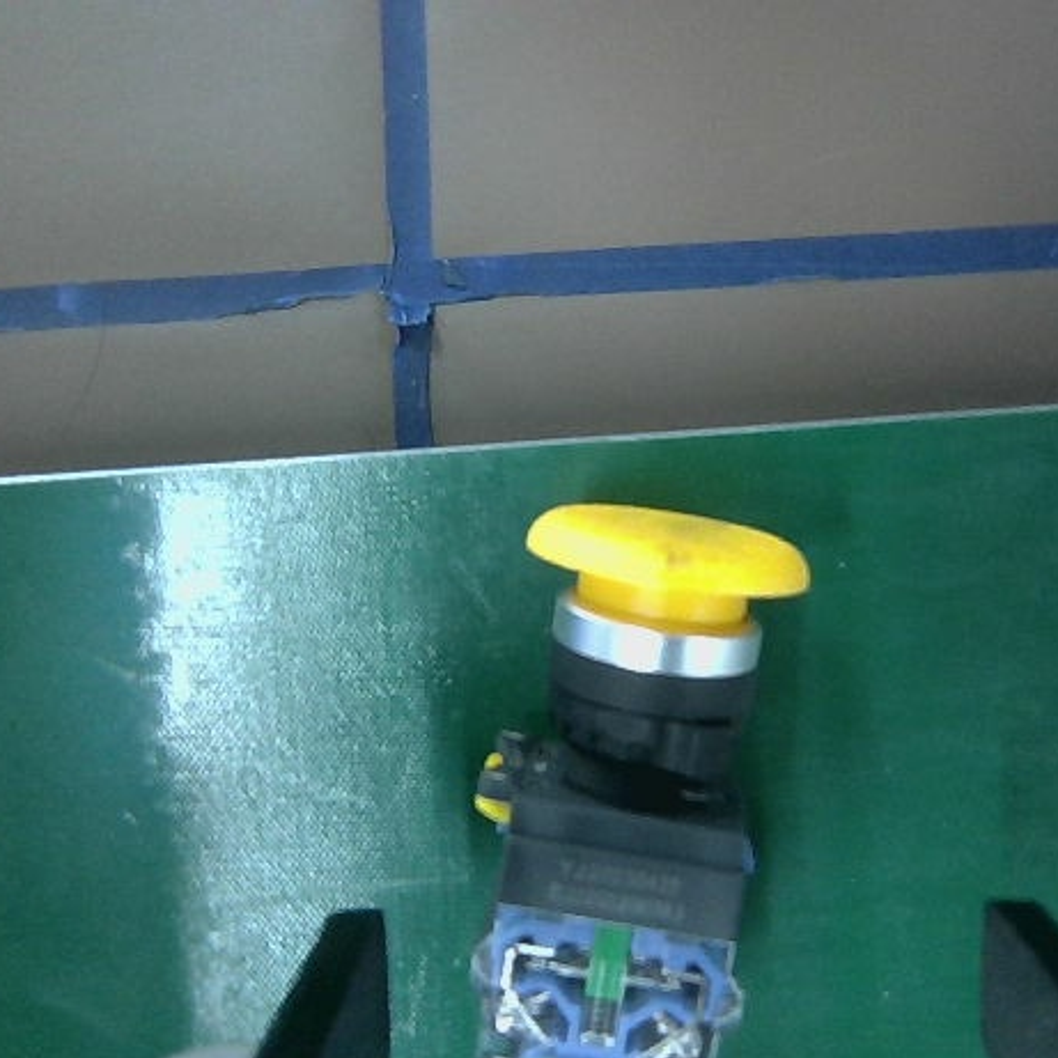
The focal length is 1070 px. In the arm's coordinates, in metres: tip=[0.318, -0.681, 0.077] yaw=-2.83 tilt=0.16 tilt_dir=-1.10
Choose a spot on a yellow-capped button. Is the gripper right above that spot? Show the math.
Yellow-capped button: at (678, 572)
Spot straight below the gripper: (677, 935)
Offset right in the picture ≈ 0.001 m
Offset up in the picture ≈ 0.054 m
Picture right, in the arm's axes = (cos(yaw), sin(yaw)) = (cos(-2.83), sin(-2.83)) = (-0.952, -0.307)
Picture up, in the arm's axes = (-sin(yaw), cos(yaw)) = (0.307, -0.952)
Move = offset right * picture right + offset up * picture up = 0.001 * (-0.952, -0.307) + 0.054 * (0.307, -0.952) = (0.016, -0.052) m
Target = tip + move = (0.318, -0.681) + (0.016, -0.052) = (0.334, -0.733) m
Distance to move = sqrt(0.016^2 + (-0.052)^2) = 0.054 m
Lined up (within 0.02 m)? 0.054 >= 0.02, so no
